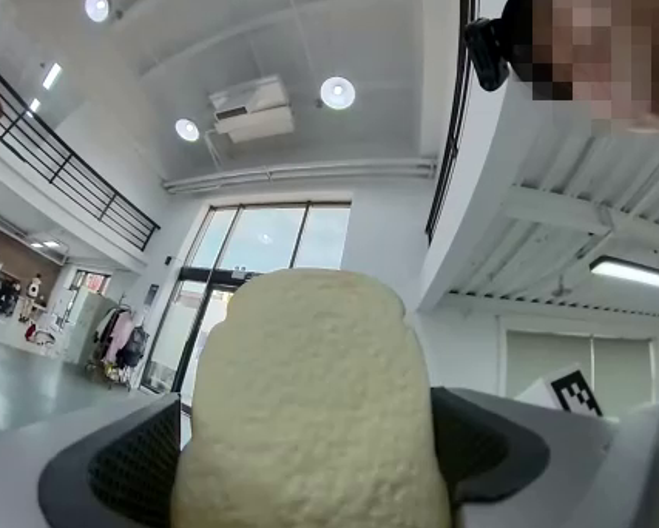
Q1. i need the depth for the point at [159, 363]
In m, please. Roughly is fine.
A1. 3.56

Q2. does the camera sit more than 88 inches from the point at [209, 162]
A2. Yep.

